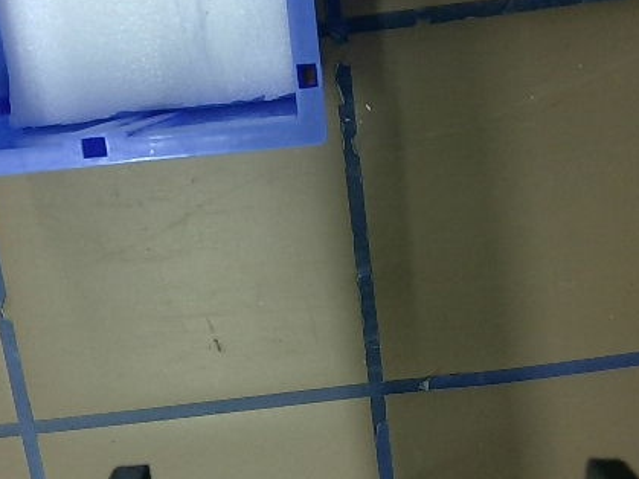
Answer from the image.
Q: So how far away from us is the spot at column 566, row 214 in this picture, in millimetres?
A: approximately 455 mm
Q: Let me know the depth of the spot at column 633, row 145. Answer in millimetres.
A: approximately 446 mm
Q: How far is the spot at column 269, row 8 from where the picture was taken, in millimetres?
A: approximately 394 mm
